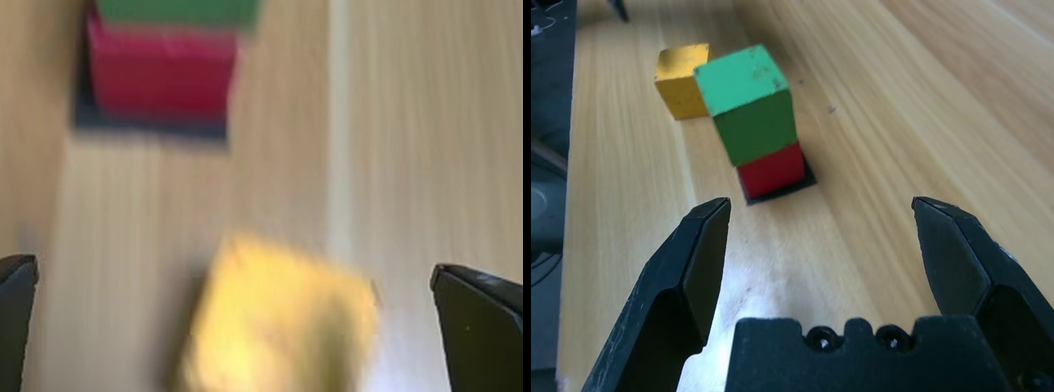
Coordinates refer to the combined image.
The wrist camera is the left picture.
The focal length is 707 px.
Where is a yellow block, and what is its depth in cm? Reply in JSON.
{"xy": [269, 333], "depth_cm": 16.1}
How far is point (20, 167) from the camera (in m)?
0.211
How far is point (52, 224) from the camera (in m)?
0.206
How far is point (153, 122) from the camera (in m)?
0.219
